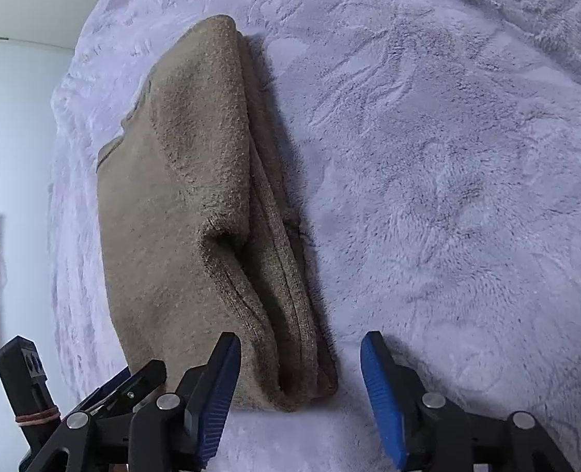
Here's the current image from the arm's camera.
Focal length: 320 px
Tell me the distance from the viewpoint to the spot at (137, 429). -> 6.1 cm.
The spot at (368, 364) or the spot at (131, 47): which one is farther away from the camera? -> The spot at (131, 47).
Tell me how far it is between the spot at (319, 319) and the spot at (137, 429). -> 9.8 cm.
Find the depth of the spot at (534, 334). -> 7.9 cm.
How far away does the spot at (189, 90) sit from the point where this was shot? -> 17.3 cm.
